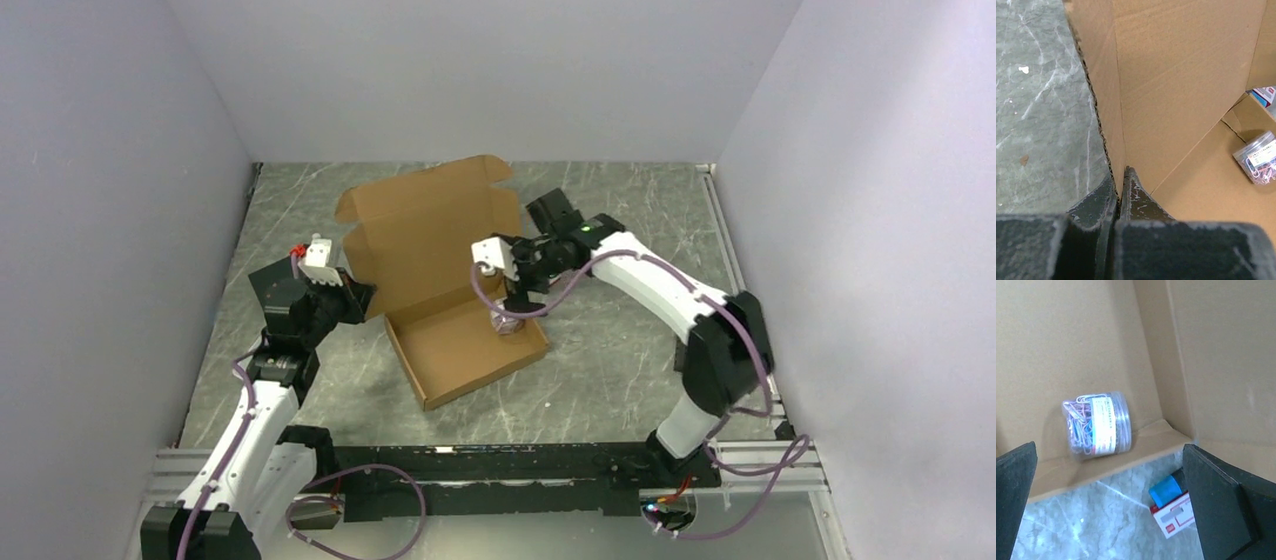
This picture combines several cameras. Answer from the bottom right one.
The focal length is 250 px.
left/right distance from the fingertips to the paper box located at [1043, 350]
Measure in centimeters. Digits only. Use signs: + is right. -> -6.9
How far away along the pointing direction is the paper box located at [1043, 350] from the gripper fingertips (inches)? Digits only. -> 5.0
